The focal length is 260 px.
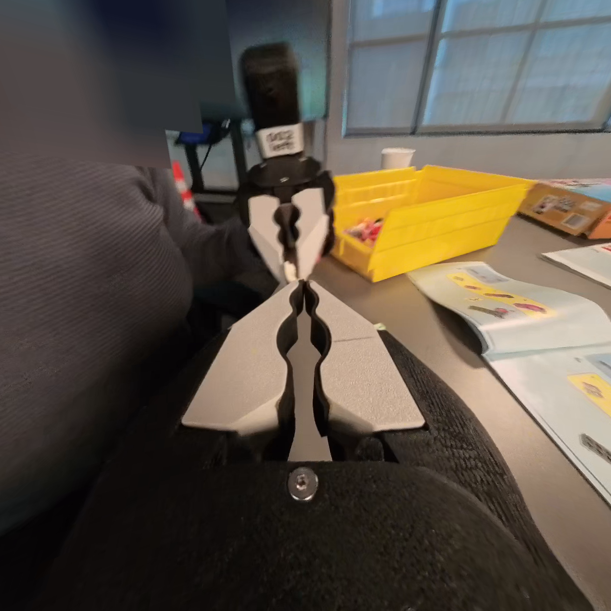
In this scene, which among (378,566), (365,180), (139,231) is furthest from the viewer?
(365,180)

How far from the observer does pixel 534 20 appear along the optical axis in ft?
6.570

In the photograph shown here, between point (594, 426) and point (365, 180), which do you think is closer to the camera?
point (594, 426)

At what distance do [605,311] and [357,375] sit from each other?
1.255ft

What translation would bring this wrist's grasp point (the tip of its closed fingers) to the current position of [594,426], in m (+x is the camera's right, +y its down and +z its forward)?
(0.207, 0.100, 0.030)

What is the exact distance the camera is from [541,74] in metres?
2.141

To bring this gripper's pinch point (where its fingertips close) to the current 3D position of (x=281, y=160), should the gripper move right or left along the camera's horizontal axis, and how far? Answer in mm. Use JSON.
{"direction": "left", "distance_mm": 23}

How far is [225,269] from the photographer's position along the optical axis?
0.400m

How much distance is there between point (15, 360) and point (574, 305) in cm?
46.0

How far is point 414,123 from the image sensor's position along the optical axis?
2.527 meters

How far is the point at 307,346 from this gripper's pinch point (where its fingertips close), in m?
0.121

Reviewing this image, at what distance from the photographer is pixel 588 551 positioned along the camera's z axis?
13.1 centimetres

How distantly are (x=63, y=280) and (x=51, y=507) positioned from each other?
8.78 inches

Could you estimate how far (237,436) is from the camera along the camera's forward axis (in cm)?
6.3

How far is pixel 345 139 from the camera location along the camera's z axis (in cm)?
268.6

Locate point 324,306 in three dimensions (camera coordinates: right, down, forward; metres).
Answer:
(0.008, 0.001, 0.109)

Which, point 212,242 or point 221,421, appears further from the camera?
point 212,242

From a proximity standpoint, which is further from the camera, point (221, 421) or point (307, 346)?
point (307, 346)

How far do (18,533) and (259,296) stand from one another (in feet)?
1.304

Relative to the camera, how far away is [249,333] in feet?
0.309

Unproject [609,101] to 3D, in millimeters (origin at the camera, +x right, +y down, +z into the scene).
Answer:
(2511, -1683, 2117)

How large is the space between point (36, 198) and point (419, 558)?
0.898 ft

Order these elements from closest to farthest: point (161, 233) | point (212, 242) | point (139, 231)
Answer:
point (139, 231) → point (161, 233) → point (212, 242)

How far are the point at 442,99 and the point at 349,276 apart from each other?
3.002 m

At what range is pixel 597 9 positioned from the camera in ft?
6.230

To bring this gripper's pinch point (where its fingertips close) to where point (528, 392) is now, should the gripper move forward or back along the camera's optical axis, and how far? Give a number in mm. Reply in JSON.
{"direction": "forward", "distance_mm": 54}

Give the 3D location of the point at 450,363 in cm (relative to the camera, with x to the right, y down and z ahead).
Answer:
(13.4, 5.3, 23.6)
